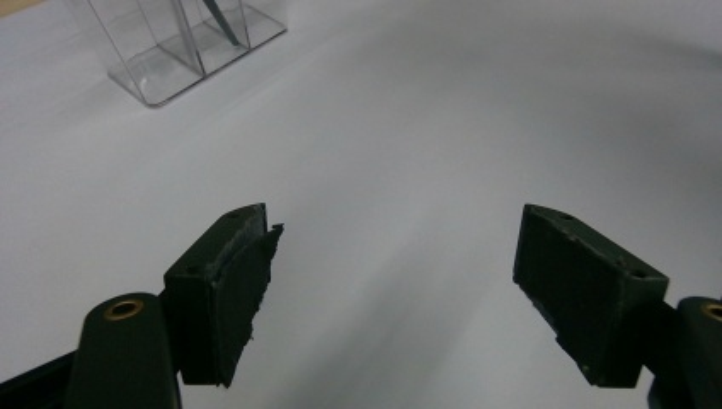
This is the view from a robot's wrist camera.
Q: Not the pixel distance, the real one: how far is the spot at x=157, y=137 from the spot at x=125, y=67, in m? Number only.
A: 0.043
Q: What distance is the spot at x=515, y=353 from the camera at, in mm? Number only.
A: 170
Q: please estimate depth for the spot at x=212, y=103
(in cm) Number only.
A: 24.9
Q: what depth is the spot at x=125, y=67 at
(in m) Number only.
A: 0.218
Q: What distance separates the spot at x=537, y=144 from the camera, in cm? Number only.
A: 24.5
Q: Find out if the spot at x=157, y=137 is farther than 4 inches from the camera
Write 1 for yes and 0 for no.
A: 1
